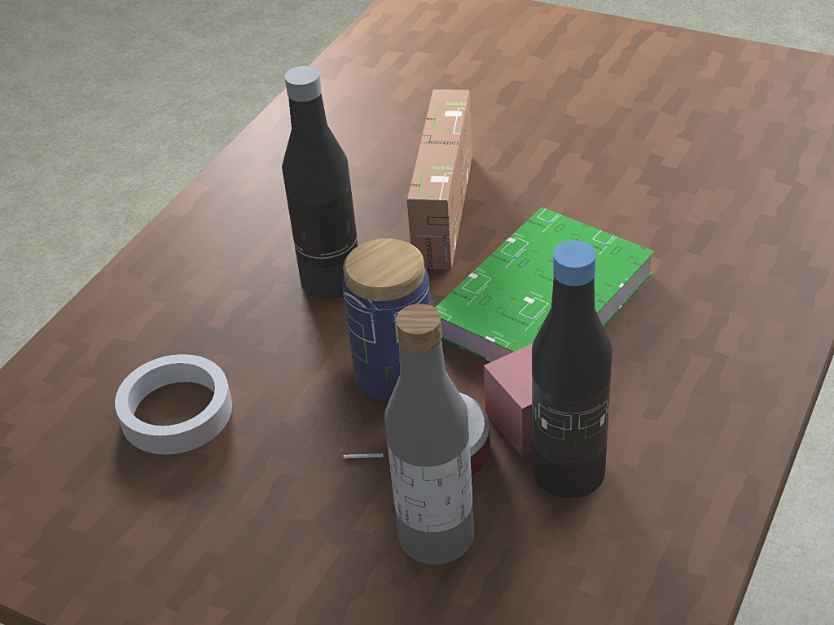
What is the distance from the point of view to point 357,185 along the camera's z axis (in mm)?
1351

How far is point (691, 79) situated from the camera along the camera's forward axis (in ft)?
4.802

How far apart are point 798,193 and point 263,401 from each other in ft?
1.931

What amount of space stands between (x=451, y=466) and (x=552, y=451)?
4.43 inches

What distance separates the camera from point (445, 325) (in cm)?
115.3

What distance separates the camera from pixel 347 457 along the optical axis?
106.4 centimetres

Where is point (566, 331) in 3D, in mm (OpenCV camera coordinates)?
(108, 14, 914)

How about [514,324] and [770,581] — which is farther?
[770,581]

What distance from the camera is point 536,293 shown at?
1.164m

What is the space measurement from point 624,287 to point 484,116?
0.346 metres

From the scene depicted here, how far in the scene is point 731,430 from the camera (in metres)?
1.062

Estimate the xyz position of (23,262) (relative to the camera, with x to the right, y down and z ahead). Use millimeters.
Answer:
(-765, -97, 2461)

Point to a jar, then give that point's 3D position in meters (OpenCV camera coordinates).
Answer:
(376, 306), at (-0.033, -0.005, 1.034)

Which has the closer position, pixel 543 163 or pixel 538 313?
pixel 538 313

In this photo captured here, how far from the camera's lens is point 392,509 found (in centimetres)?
102.3

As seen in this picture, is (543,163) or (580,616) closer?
(580,616)

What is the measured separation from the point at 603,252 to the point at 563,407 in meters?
0.290

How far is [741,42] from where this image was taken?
4.973ft
